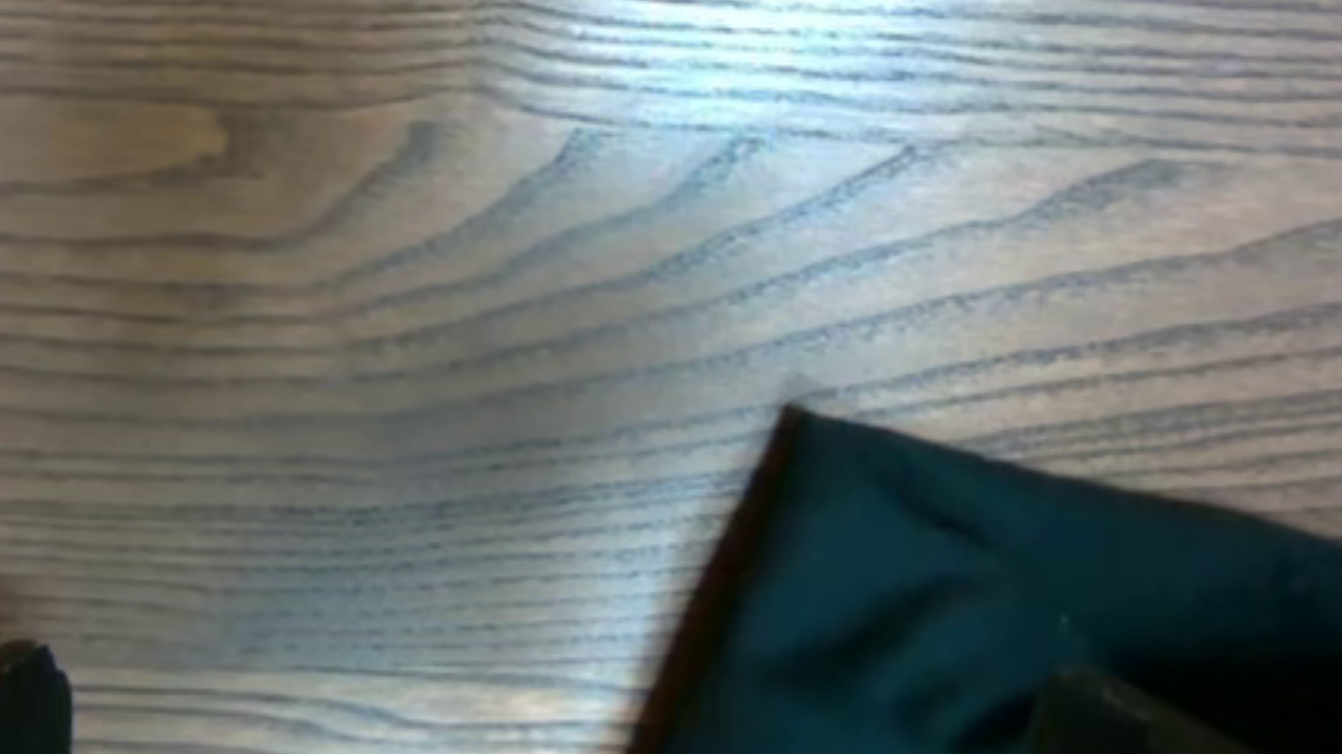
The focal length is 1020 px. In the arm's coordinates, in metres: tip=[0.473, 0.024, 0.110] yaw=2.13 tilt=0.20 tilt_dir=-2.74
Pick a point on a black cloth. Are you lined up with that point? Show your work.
Black cloth: pixel (935, 574)
Where the gripper would land: (533, 363)
Error right in the image: about 0.088 m
Error up in the image: about -0.047 m
Image right, in the arm's axes = (cos(yaw), sin(yaw)) = (cos(2.13), sin(2.13)) = (-0.531, 0.848)
Image up, in the arm's axes = (-sin(yaw), cos(yaw)) = (-0.848, -0.531)
Move = error right * image right + error up * image up = 0.088 * (-0.531, 0.848) + (-0.047) * (-0.848, -0.531) = (-0.007, 0.100) m
New position = tip + move = (0.473, 0.024) + (-0.007, 0.100) = (0.466, 0.124) m
Length of the move = sqrt((-0.007)^2 + 0.100^2) = 0.100 m
Lined up (within 0.02 m)? 0.100 >= 0.02, so no
